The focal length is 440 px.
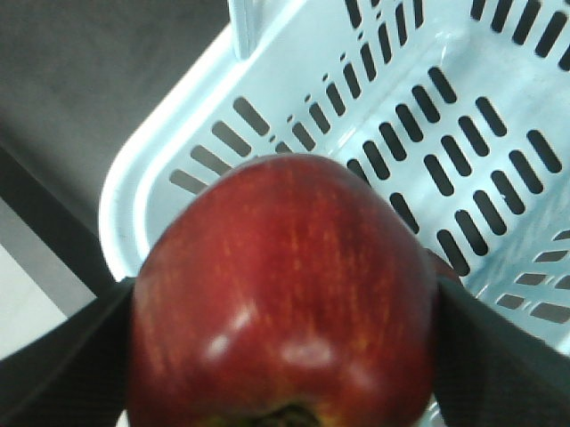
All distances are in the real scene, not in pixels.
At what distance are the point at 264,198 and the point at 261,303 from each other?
2.5 cm

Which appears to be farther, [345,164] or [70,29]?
[70,29]

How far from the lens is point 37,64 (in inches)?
17.04

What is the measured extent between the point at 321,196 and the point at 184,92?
4.86 inches

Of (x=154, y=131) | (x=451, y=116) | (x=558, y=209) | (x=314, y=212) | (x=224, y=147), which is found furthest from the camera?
(x=451, y=116)

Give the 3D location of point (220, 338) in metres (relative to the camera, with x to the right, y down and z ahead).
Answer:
(-0.011, 0.025, 0.081)

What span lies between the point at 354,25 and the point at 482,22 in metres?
0.12

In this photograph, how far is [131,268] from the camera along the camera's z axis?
0.19 m

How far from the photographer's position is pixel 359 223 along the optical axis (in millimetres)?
96

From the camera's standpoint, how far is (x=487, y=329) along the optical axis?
0.09 metres

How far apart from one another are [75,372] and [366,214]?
65mm

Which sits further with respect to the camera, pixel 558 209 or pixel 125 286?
pixel 558 209

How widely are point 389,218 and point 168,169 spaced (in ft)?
0.43

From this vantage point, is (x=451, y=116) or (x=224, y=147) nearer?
(x=224, y=147)

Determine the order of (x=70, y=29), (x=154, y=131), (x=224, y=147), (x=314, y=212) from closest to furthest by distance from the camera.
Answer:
(x=314, y=212), (x=154, y=131), (x=224, y=147), (x=70, y=29)

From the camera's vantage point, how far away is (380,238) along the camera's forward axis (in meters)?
0.10

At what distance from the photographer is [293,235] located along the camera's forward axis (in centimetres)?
9.1

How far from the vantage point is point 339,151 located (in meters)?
0.33

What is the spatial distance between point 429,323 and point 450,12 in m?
0.26

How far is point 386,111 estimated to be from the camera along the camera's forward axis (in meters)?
0.33

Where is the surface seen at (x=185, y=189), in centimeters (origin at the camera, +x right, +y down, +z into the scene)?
(-4.9, -0.6, 22.5)

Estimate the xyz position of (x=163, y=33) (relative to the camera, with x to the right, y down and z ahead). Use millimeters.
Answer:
(-108, -153, 406)

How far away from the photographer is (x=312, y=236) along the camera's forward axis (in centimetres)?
9.1
